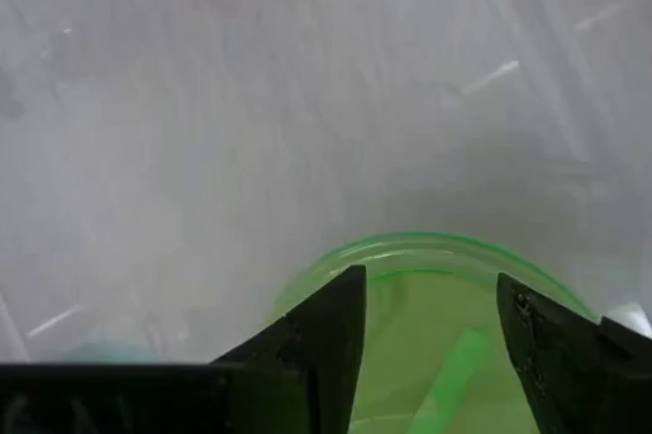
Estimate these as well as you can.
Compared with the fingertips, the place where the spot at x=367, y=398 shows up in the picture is lower.
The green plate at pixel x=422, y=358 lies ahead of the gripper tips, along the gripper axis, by 0.038 metres.
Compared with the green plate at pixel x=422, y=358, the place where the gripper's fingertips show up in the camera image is higher.
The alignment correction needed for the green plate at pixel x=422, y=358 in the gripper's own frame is 0.004 metres right and 0.059 metres down.
